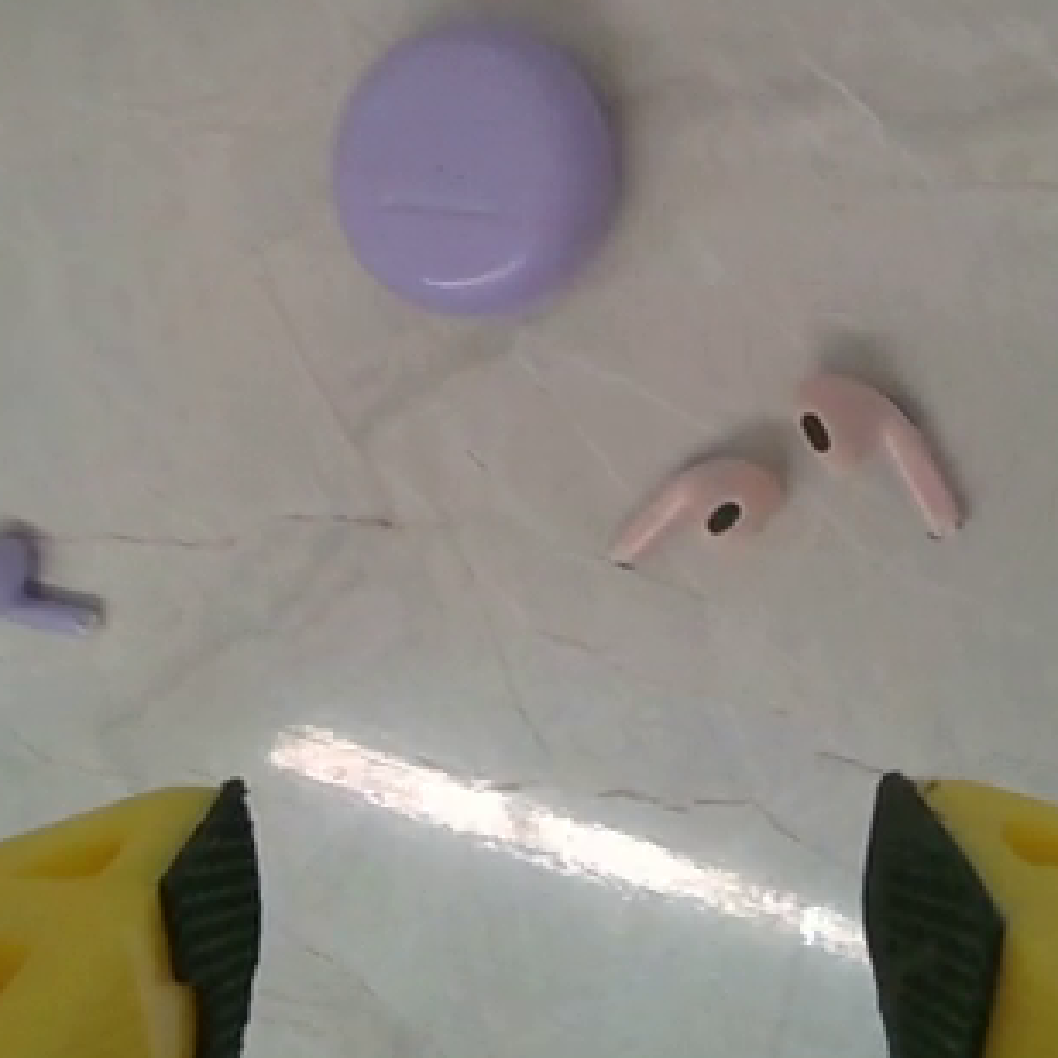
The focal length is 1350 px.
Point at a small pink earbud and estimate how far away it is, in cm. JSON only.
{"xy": [846, 417], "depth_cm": 21.6}
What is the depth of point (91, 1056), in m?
0.064
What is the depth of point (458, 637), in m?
0.251
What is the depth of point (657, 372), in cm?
23.1
